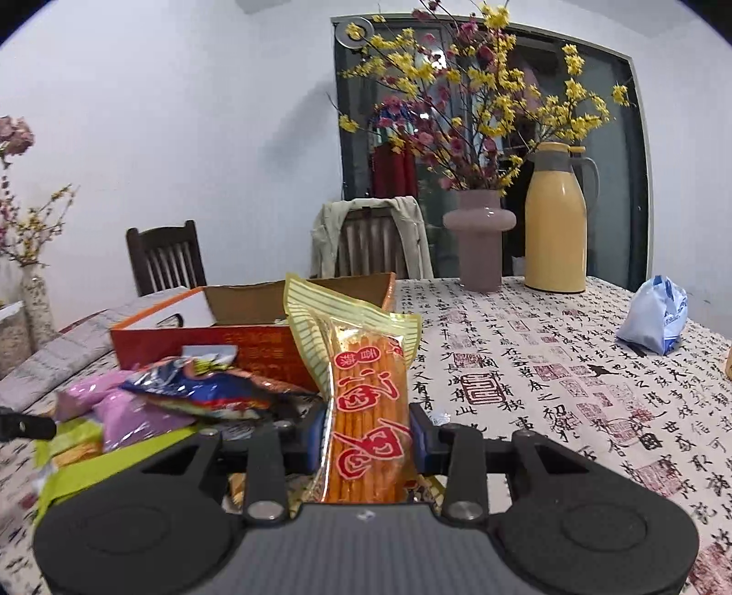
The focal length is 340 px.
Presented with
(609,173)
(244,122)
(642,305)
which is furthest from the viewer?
(609,173)

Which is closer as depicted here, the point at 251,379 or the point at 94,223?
the point at 251,379

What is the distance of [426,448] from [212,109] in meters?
1.897

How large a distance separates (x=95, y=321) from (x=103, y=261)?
36.7cm

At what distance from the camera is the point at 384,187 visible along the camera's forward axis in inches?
59.84

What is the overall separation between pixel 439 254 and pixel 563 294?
174.4cm

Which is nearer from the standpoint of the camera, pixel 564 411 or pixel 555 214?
pixel 564 411

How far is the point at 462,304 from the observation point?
560mm

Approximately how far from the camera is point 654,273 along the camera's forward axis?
1953 mm

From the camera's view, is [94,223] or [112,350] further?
[94,223]

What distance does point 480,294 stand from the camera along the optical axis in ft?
2.046

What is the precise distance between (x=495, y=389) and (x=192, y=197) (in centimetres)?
147.5

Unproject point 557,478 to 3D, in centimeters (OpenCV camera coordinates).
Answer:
(4.1, 3.2, 6.0)

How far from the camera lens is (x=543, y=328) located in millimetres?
433

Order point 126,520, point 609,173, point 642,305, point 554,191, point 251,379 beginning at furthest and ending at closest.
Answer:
1. point 609,173
2. point 554,191
3. point 642,305
4. point 251,379
5. point 126,520

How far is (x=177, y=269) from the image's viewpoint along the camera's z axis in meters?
1.171

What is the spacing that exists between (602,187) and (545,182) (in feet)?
7.209

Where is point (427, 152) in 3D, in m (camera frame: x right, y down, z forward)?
(0.118, -0.345, 0.589)

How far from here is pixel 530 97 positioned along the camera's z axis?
624 millimetres

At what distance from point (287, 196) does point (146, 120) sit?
1.068 metres

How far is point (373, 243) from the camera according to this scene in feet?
4.915

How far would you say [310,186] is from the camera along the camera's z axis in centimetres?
193.2

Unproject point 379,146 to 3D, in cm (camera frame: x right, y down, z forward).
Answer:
(5.6, -87.4, 145.7)
